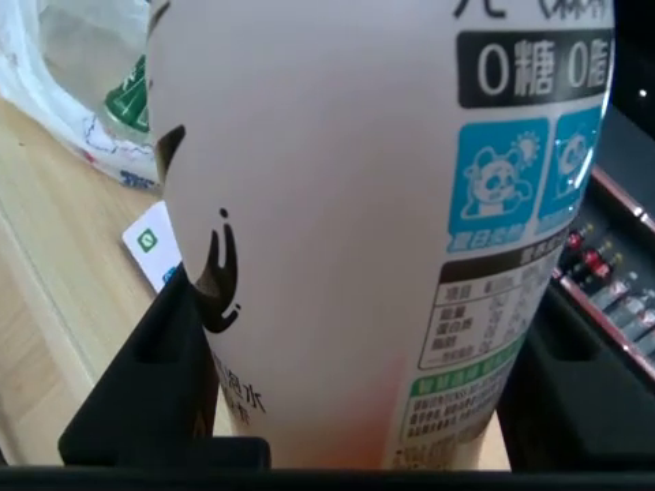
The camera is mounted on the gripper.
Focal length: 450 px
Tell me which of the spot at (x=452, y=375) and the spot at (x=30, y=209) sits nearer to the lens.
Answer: The spot at (x=452, y=375)
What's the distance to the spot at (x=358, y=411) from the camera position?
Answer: 7.3 cm
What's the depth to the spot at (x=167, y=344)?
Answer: 8.7 cm
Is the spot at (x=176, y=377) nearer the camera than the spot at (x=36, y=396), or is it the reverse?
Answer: The spot at (x=176, y=377)
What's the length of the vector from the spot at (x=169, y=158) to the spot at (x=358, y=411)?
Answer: 4.9 cm
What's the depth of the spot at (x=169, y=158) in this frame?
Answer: 6.2 cm
